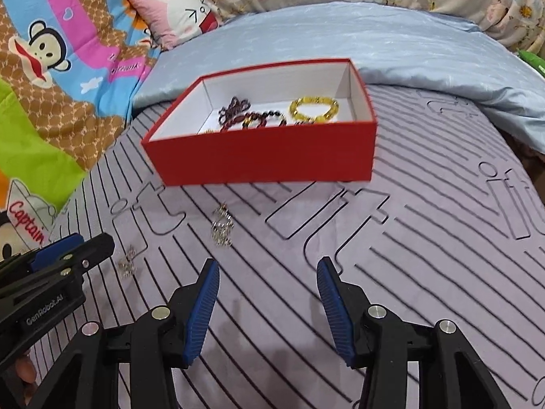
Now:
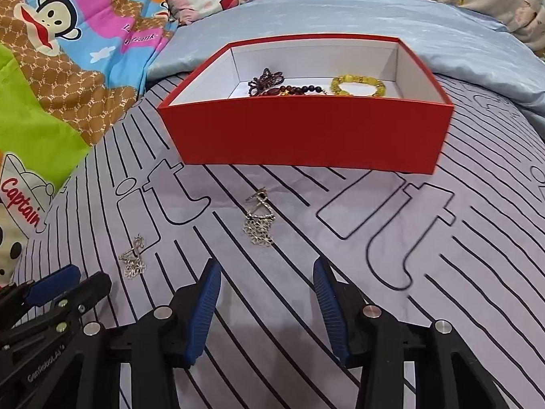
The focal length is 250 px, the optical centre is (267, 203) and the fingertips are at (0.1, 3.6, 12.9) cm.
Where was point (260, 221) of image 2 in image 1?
[222, 228]
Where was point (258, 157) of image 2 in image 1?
[223, 178]
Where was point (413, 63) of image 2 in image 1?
[357, 83]
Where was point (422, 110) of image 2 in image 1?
[354, 129]
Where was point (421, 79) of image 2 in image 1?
[361, 99]
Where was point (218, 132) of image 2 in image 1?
[189, 160]
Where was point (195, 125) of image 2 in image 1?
[173, 156]
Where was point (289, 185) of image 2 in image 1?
[245, 199]
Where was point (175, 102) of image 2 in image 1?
[155, 136]
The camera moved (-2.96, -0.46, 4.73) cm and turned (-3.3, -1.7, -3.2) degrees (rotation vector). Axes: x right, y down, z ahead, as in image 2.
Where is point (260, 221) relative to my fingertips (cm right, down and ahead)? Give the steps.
Same point in image 1: (222, 228)
Lens distortion: small
Corrected for the turn = (222, 228) rotated by (3.3, 1.7, 3.2) degrees = (229, 211)
Shift in x = 229 - 260 = -31 px
Pixels from centre = 229 - 267 = -38 px
Depth = (focal length * move right - pixels from centre * move ahead) / shift = (250 * (-2.96) - (-38) * 4.73) / (-31) = (-740 - (-179.74)) / (-31) = -560.26 / (-31) = 18.1 cm
Right of the camera = (x - centre x) * depth / focal length = (260 - 267) * 18.1 / 250 = -0.5 cm
Down from the camera = (y - centre y) * depth / focal length = (221 - 203) * 18.1 / 250 = 1.3 cm
From the fingertips = (right, down, depth) - fingertips = (-0.5, 1.3, 18.1) - (0.1, 3.6, 12.9) = (-0.6, -2.3, 5.2) cm
Between the fingers? no
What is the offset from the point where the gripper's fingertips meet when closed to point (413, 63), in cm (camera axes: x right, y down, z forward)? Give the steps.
Same point in image 1: (357, 83)
Lens distortion: too large to triangulate
Depth by eye ~ 19.3 cm
Right of the camera ~ 14.9 cm
Down from the camera ~ -14.4 cm
From the fingertips = (right, down, depth) - fingertips = (14.9, -14.4, 19.3) - (0.1, 3.6, 12.9) = (14.8, -18.0, 6.4) cm
Between the fingers? no
